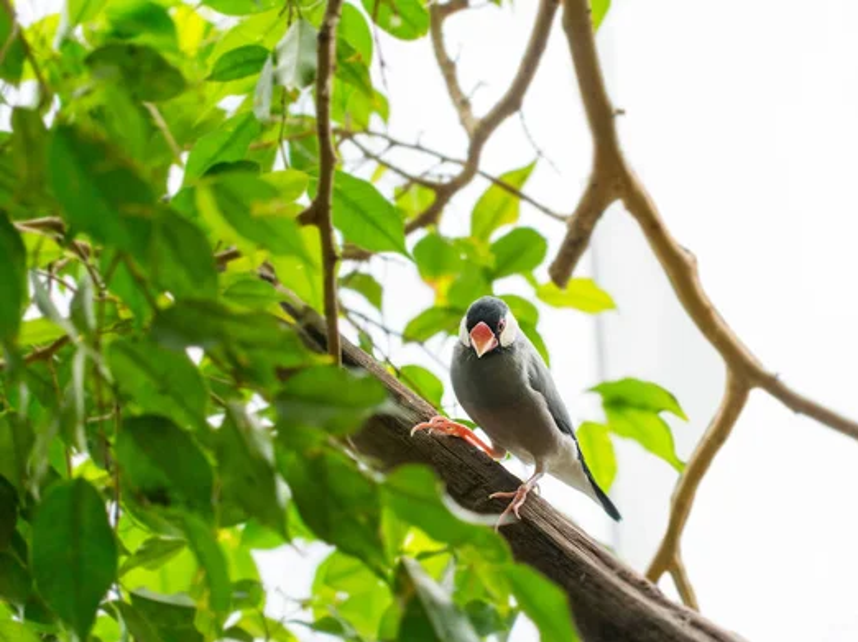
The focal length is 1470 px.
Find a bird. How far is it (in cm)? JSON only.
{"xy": [513, 404], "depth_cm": 70.1}
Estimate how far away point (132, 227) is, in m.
0.39
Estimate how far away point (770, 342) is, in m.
0.94
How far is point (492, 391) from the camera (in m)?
0.70
